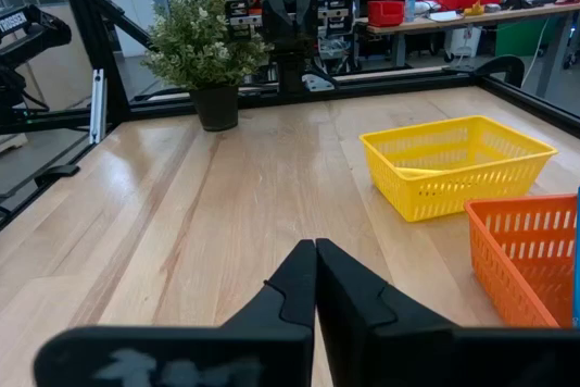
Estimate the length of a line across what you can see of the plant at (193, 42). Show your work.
Real span ≈ 16.9 cm
Opposite edges: (151, 42), (262, 42)
Apparent span = 262 - 151 = 111 px
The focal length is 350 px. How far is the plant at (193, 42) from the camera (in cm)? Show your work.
Depth = focal length × real span / apparent span = 350 × 16.9 / 111 = 53.3 cm
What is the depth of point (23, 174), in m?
2.734
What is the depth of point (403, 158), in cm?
40.5
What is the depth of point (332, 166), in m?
0.457
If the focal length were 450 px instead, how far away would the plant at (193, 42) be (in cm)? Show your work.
Depth = focal length × real span / apparent span = 450 × 16.9 / 111 = 68.5 cm
